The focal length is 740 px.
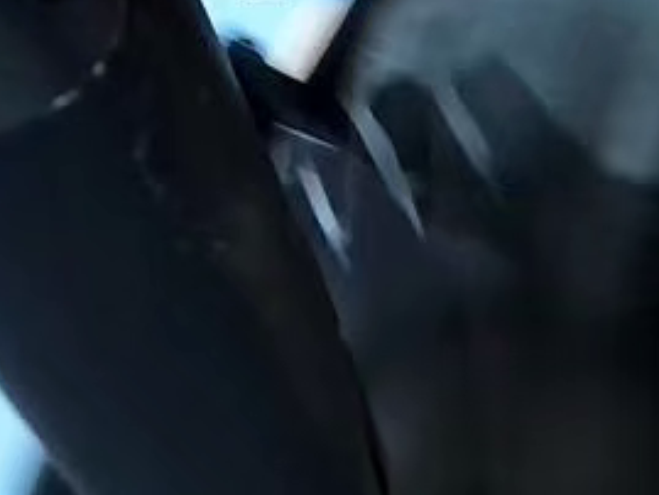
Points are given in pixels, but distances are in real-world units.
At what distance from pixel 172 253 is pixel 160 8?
0.019m

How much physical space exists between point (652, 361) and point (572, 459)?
23 millimetres

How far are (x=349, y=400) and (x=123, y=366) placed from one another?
0.026m

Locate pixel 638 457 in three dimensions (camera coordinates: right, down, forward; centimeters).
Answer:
(4.8, 3.2, 12.3)

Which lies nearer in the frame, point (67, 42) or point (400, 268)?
point (67, 42)

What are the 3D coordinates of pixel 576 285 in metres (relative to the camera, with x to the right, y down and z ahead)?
(0.045, 0.006, 0.141)

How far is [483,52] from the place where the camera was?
18.4 cm

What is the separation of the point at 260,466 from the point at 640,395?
0.080m

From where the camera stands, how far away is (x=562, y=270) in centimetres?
14.4

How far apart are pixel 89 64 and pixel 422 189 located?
0.119 metres

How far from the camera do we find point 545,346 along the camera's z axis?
0.463ft

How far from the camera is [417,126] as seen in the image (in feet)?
0.565

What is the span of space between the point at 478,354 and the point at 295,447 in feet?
0.261

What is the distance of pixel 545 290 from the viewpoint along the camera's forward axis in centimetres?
14.5

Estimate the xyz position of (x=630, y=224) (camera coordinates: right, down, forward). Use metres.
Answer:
(0.052, -0.005, 0.132)

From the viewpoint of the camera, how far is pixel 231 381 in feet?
0.222

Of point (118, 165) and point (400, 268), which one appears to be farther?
point (400, 268)

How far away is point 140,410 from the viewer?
65 mm

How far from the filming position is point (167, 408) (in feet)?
0.218

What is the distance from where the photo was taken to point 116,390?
63 mm

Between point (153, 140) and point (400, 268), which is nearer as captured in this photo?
point (153, 140)
